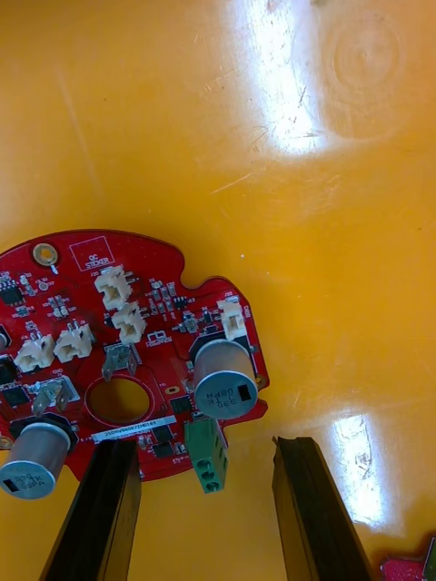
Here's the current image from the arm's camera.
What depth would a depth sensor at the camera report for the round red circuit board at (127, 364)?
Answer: approx. 9.8 cm
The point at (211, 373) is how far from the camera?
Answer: approx. 9.0 cm
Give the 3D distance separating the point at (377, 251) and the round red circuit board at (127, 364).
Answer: approx. 7.8 cm
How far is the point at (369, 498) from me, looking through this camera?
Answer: approx. 12.8 cm
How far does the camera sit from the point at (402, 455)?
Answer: approx. 12.3 cm
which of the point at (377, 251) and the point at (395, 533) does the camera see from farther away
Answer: the point at (395, 533)
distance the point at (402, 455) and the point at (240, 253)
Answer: approx. 9.2 cm
